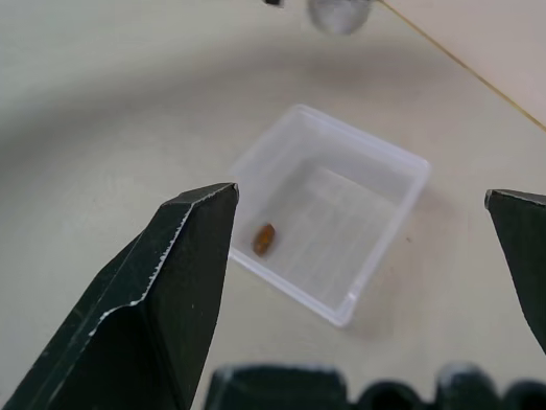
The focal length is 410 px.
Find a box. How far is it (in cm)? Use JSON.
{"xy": [331, 210], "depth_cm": 27.1}
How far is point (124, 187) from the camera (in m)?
0.278
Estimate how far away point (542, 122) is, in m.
0.321
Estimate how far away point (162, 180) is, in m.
0.282
